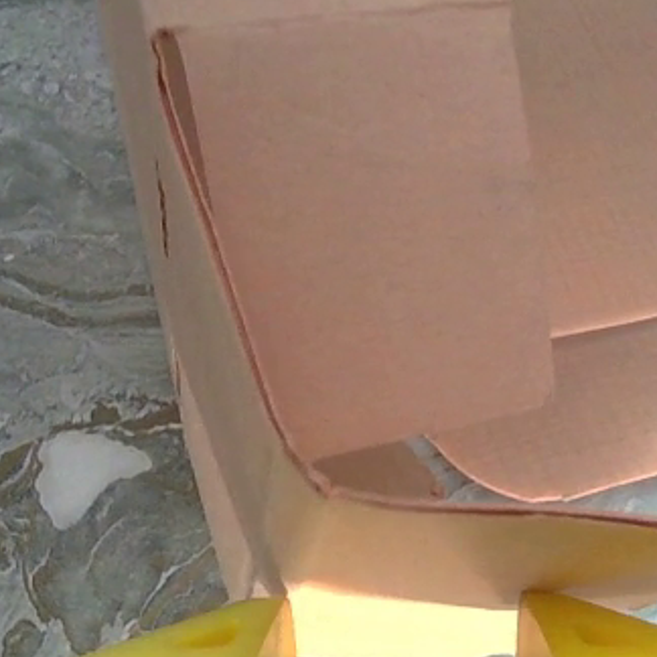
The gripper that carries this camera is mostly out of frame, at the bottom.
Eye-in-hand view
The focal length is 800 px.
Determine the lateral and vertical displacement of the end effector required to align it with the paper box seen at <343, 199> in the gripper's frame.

0.006 m to the left / 0.049 m up

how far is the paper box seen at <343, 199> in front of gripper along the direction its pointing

0.013 m

